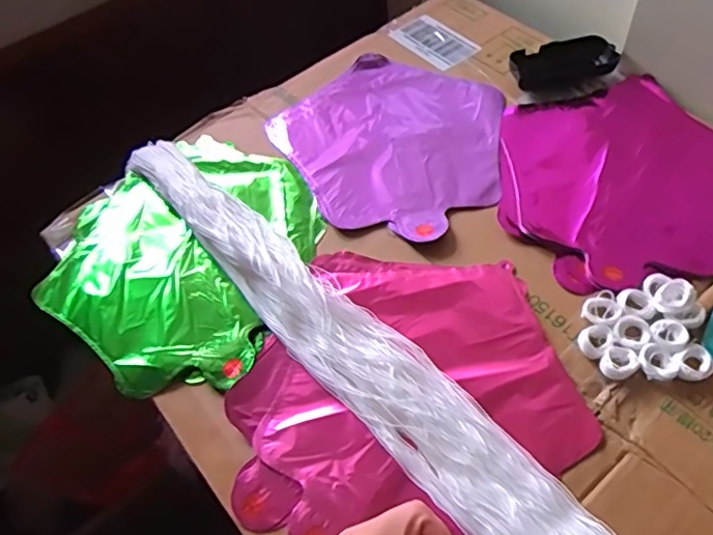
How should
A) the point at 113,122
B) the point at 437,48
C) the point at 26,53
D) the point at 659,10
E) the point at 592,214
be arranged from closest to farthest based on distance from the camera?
1. the point at 592,214
2. the point at 659,10
3. the point at 437,48
4. the point at 26,53
5. the point at 113,122

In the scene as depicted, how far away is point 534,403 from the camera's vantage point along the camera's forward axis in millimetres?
444

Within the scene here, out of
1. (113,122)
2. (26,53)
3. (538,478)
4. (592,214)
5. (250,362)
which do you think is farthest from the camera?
(113,122)

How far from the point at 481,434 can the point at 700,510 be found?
0.15 m

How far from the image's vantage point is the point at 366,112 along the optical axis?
64.6cm

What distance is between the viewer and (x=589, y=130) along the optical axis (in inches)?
24.23

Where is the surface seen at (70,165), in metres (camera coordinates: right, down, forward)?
(-0.498, -0.178, 1.042)

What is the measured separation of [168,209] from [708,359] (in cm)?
49.6

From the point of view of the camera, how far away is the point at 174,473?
917 mm

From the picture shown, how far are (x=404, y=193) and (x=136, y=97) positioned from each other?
664mm

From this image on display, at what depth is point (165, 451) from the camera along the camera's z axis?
90.1 cm

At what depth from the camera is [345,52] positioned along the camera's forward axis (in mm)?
730

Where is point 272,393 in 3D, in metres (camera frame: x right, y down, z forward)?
(-0.067, 0.099, 0.471)

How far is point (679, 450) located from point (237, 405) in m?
0.32

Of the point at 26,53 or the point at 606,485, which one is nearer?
the point at 606,485

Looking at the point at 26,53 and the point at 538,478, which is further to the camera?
the point at 26,53

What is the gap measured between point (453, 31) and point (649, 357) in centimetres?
46.7

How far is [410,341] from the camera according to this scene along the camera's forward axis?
474 mm

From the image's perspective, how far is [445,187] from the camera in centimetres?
57.5

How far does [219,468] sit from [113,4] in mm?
779

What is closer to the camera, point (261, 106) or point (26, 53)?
point (261, 106)

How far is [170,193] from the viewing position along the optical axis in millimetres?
580

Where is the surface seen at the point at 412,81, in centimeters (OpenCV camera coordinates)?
(6.4, -21.1, 67.9)
